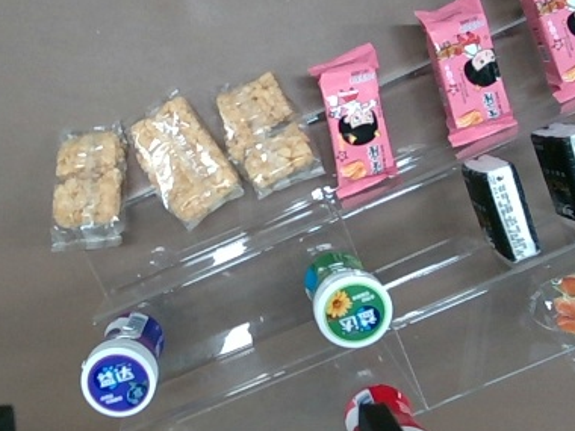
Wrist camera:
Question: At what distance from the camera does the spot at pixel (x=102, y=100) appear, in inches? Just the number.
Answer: 21.5

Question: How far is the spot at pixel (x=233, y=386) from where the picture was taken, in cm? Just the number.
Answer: 59.9

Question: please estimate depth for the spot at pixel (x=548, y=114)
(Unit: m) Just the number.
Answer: 0.521

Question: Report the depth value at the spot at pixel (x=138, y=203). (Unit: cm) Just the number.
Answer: 56.4

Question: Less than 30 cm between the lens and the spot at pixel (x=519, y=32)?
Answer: no

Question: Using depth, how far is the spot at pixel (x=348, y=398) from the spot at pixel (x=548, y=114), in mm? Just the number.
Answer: 321

